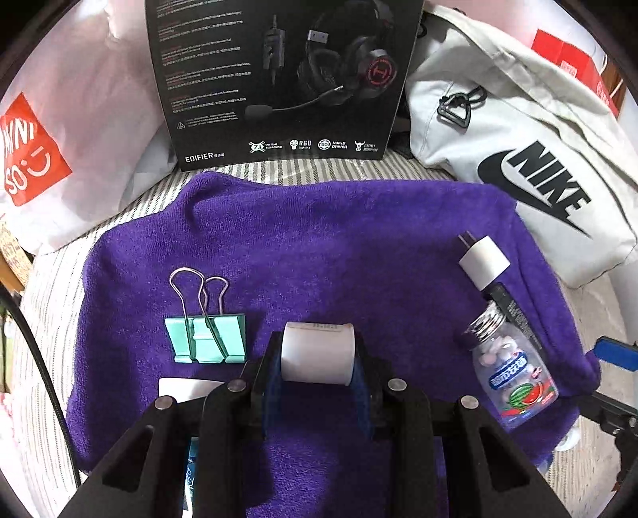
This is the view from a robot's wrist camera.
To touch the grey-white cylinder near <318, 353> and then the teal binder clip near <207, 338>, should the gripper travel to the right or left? left
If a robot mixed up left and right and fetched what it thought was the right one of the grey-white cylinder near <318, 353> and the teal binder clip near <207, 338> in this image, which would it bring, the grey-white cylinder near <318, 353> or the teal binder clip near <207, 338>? the teal binder clip
